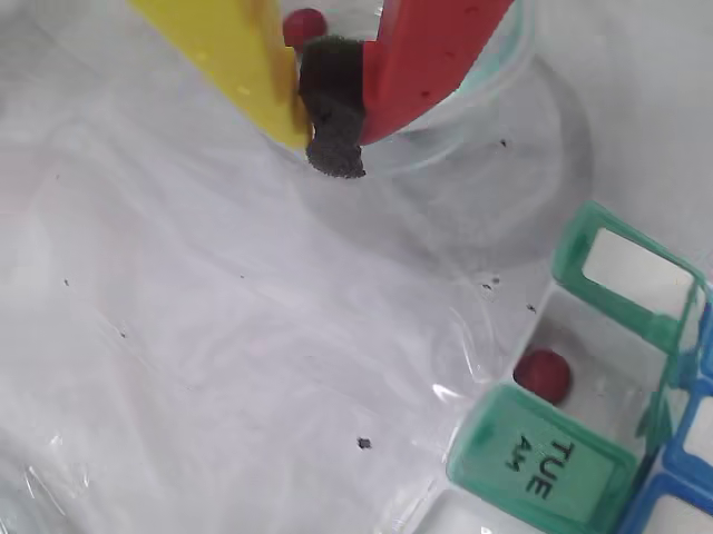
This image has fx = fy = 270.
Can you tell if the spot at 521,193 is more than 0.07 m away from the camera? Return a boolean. true
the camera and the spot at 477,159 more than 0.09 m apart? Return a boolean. true
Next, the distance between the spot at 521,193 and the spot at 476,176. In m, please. 0.027
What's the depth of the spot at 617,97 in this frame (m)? 0.139
